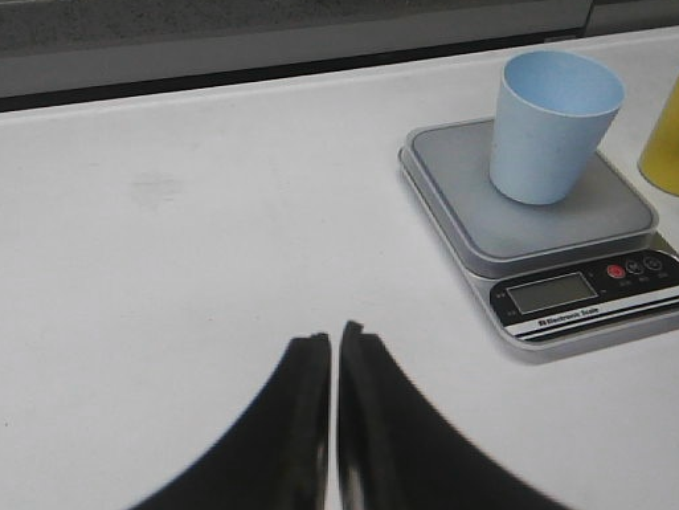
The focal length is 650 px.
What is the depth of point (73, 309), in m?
0.413
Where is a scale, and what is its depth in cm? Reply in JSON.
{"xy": [580, 266], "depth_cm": 42.9}
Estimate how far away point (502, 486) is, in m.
0.070
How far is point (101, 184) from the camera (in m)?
0.499
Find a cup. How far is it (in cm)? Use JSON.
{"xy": [560, 98], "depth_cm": 44.2}
